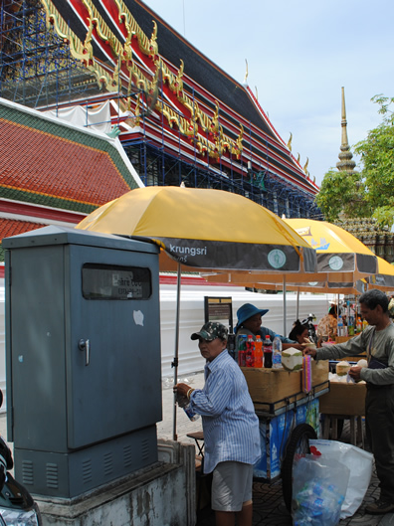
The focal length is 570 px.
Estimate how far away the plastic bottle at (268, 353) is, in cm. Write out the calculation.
Opposite edges: (267, 334), (269, 368)
Actual size ≈ 27.3 cm
Size in pixels = √((269 - 267)² + (368 - 334)²) = 34 px
Depth = focal length × actual size / size in pixels = 570 × 27.3 / 34 = 457.7 cm
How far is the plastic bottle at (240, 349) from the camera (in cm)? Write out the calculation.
Opposite edges: (241, 333), (239, 366)
Actual size ≈ 27.0 cm
Size in pixels = √((241 - 239)² + (366 - 333)²) = 33 px
Depth = focal length × actual size / size in pixels = 570 × 27.0 / 33 = 466.4 cm
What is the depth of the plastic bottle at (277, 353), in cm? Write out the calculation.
Opposite edges: (276, 336), (277, 368)
Actual size ≈ 26.2 cm
Size in pixels = √((277 - 276)² + (368 - 336)²) = 32 px
Depth = focal length × actual size / size in pixels = 570 × 26.2 / 32 = 466.7 cm
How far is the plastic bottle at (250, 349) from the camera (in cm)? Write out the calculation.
Opposite edges: (249, 335), (249, 367)
Actual size ≈ 26.0 cm
Size in pixels = 367 - 335 = 32 px
Depth = focal length × actual size / size in pixels = 570 × 26.0 / 32 = 463.1 cm
